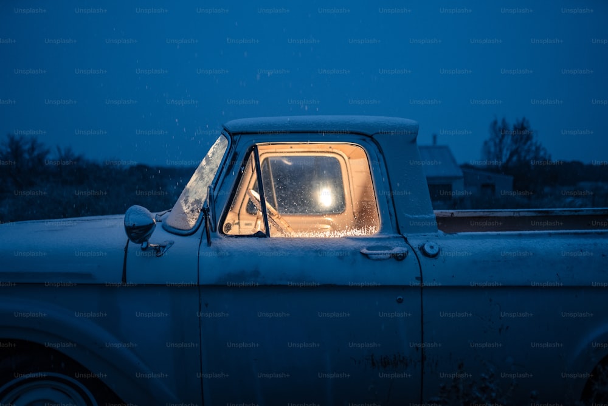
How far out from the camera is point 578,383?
2.14 m

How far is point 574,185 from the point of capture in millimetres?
39562

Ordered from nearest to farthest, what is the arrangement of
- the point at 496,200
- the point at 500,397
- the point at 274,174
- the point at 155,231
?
1. the point at 500,397
2. the point at 155,231
3. the point at 274,174
4. the point at 496,200

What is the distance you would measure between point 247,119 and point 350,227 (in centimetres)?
108

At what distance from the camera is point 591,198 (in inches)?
789

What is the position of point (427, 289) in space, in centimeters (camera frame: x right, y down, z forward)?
(62, 43, 213)

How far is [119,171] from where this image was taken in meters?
23.9

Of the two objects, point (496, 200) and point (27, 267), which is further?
point (496, 200)

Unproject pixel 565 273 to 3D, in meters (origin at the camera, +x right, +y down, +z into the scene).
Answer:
(1.32, 0.35, 2.16)

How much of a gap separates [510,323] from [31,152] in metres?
20.8

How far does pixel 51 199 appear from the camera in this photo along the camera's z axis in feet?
46.3

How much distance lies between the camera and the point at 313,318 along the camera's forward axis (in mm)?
2148

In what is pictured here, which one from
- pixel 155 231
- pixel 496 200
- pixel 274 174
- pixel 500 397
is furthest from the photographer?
pixel 496 200

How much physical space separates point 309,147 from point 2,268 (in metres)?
1.91

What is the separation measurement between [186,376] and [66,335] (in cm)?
62

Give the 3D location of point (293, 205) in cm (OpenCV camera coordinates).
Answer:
(-8, 2, 327)

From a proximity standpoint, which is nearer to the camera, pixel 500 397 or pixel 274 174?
pixel 500 397

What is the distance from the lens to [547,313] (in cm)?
213

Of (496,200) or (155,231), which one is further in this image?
(496,200)

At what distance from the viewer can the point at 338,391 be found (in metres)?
2.17

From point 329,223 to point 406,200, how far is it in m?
0.98

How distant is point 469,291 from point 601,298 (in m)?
0.66

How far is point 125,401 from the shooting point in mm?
2160
